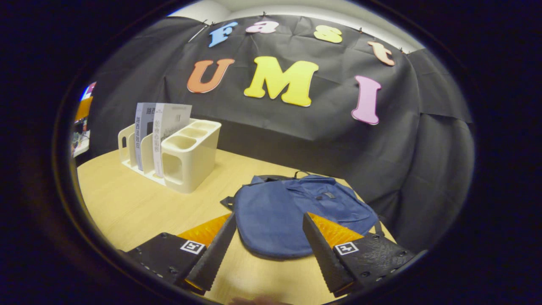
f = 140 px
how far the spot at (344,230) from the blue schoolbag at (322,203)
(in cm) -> It comes to 28.2 centimetres.
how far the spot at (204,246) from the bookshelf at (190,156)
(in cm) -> It comes to 28.9 centimetres.
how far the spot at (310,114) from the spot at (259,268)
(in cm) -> It comes to 69.3 centimetres.
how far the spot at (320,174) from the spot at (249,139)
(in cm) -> It comes to 44.6 centimetres.
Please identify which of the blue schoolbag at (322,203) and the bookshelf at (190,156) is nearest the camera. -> The bookshelf is nearer the lens.
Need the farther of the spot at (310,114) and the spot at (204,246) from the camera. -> It's the spot at (310,114).
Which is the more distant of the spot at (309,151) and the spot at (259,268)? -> The spot at (309,151) is further.
